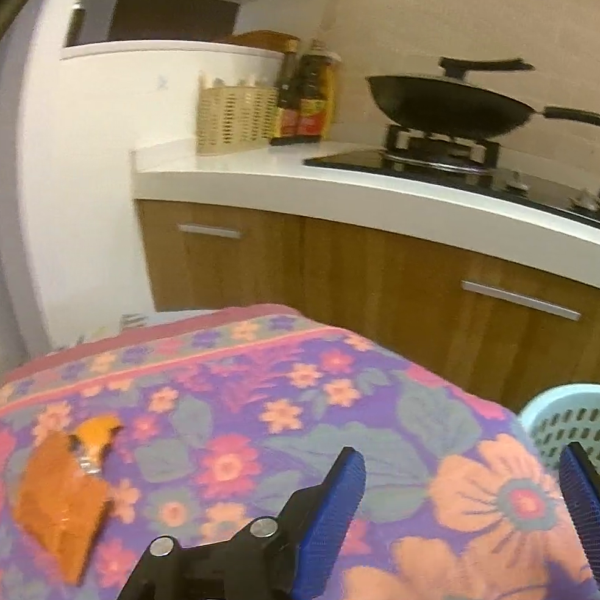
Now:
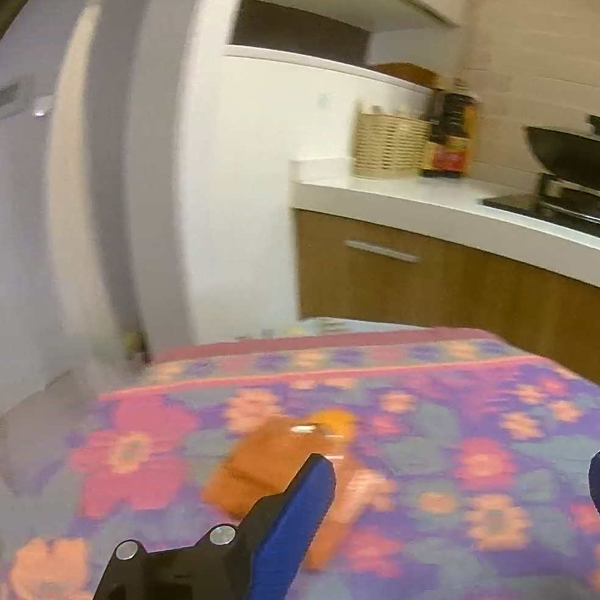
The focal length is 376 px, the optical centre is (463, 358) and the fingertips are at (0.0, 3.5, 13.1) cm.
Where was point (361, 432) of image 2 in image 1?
[124, 438]
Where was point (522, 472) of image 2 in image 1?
[266, 474]
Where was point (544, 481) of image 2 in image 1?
[290, 484]
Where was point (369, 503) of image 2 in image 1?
[118, 515]
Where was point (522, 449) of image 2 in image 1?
[275, 445]
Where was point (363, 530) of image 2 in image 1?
[110, 544]
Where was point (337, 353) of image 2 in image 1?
[127, 352]
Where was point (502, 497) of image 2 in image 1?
[236, 506]
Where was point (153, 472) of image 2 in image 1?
out of view
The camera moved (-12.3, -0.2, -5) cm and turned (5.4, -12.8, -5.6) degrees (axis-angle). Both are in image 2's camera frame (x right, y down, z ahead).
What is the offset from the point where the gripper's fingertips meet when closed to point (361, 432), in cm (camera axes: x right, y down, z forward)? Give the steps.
Same point in image 1: (124, 438)
Lens distortion: too large to triangulate
Depth ≈ 27.3 cm
Right of the camera ≈ -7.7 cm
Down from the camera ≈ 5.6 cm
From the fingertips = (right, down, depth) - fingertips = (-7.7, 5.6, 27.3) - (0.0, 3.5, 13.1) = (-7.7, 2.1, 14.2) cm
Between the fingers? no
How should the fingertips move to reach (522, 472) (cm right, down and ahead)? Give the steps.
Same point in image 1: (266, 474)
Lens distortion: too large to triangulate
Depth ≈ 26.3 cm
Right of the camera ≈ 4.3 cm
Down from the camera ≈ 8.3 cm
From the fingertips = (right, down, depth) - fingertips = (4.3, 8.3, 26.3) - (0.0, 3.5, 13.1) = (4.3, 4.8, 13.2) cm
Between the fingers? no
